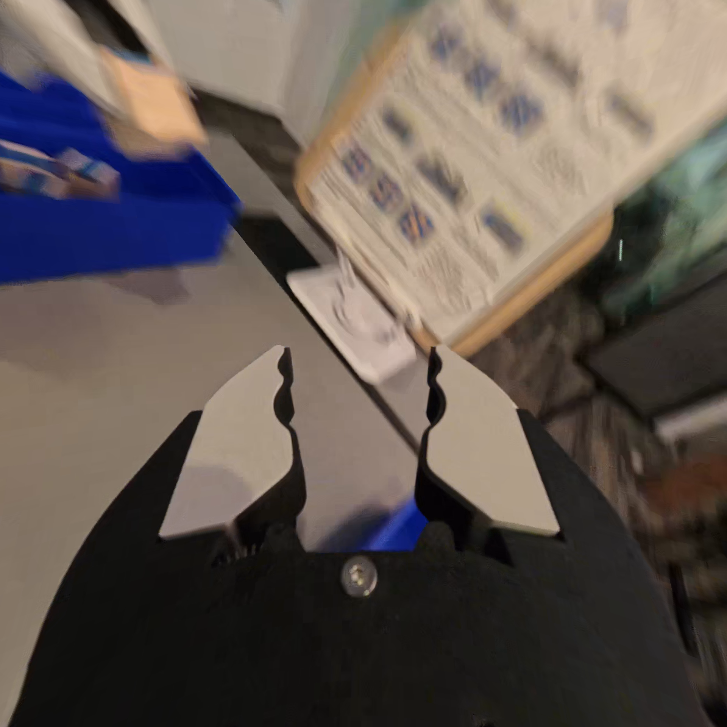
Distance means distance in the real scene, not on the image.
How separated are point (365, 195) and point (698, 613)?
2.66 metres

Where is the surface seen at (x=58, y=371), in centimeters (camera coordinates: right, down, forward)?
(-27.7, 0.7, 27.6)

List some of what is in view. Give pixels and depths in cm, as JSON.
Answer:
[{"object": "blurred printed board", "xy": [492, 157], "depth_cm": 32.6}]

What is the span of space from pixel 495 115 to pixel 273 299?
1.165ft

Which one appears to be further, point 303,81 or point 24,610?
point 303,81

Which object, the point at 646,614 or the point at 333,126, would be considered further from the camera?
the point at 333,126

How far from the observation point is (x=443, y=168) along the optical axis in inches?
13.59

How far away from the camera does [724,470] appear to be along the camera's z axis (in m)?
1.96

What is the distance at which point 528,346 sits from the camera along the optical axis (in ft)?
9.67

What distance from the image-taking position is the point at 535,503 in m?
0.07

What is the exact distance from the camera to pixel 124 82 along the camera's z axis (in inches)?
6.95

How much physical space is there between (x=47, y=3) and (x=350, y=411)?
1.281ft

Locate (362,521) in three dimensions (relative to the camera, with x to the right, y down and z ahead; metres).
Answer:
(-0.001, 0.176, 0.340)

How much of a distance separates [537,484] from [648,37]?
0.48m

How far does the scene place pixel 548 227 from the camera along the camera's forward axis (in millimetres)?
314

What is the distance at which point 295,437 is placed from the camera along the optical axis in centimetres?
8.2

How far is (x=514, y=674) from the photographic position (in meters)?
0.04

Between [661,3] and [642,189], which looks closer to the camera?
[661,3]
